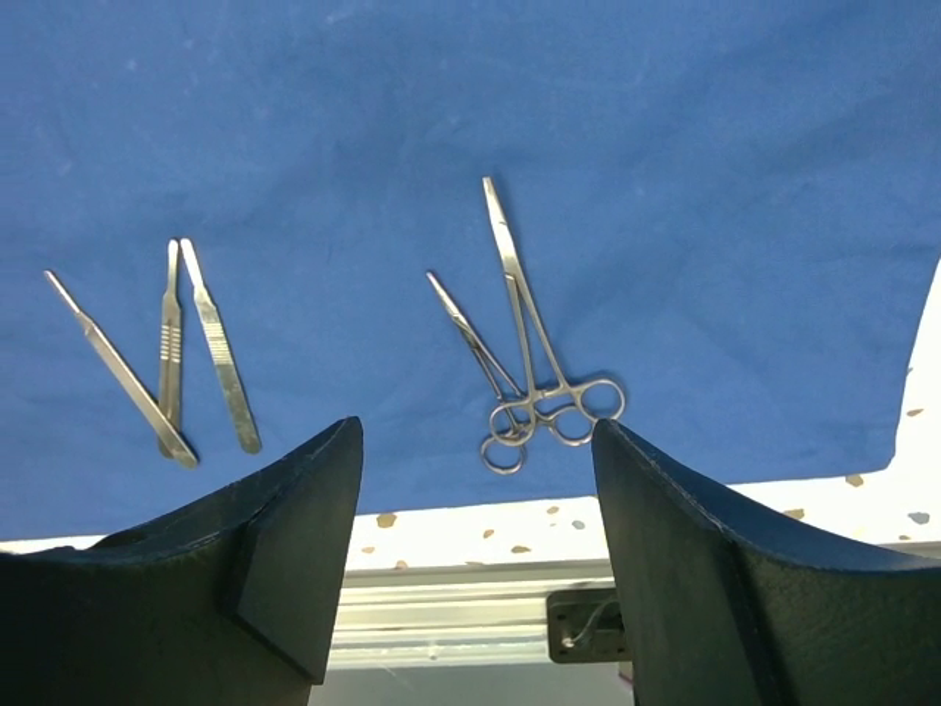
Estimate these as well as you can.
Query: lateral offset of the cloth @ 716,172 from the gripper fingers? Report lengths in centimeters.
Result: right 9.7
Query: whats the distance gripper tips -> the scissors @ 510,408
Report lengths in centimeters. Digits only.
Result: 15.2
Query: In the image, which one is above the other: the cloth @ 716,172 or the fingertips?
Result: the cloth @ 716,172
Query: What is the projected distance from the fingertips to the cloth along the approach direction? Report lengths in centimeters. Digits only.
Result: 12.9
